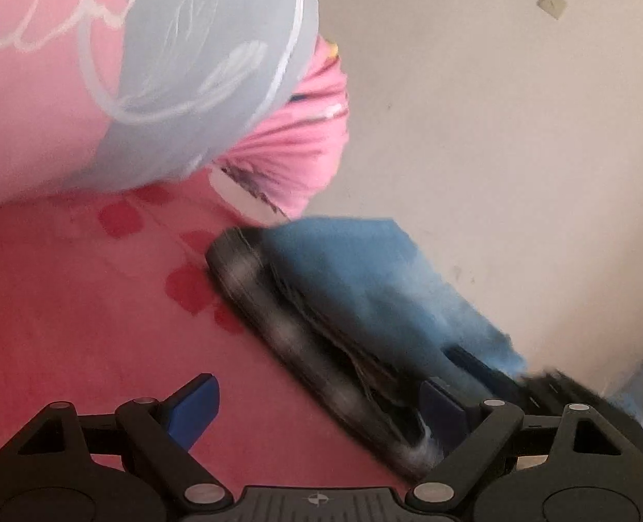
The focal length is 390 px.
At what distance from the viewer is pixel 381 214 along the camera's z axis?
1.079 m

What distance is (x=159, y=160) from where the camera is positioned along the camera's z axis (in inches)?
7.85

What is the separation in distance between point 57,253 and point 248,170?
0.999ft

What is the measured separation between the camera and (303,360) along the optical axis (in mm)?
235

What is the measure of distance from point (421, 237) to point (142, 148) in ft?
3.147

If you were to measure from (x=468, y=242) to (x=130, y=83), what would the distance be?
3.312 feet

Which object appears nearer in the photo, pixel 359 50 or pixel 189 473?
pixel 189 473

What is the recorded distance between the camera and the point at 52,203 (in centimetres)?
21.6

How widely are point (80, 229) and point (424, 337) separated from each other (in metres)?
0.227

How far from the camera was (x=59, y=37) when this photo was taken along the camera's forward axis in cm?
7.9

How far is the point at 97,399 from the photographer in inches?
5.52

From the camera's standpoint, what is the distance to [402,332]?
0.213 meters

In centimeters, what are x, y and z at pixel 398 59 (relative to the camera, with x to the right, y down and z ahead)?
(21.4, -56.9, 97.6)

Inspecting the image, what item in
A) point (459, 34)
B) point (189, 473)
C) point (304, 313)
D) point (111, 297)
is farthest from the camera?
point (459, 34)

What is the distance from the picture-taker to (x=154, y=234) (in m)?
0.273

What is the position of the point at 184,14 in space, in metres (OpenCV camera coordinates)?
(-0.054, -0.101, 0.127)

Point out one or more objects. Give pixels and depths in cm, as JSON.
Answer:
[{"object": "red bedspread", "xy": [34, 302], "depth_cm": 15.4}, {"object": "blue garment", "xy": [360, 266], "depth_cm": 24.6}, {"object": "dark checked cloth", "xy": [277, 323], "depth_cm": 24.3}, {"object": "white wall", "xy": [525, 132], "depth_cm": 90.4}]

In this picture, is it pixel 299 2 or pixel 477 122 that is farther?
pixel 477 122
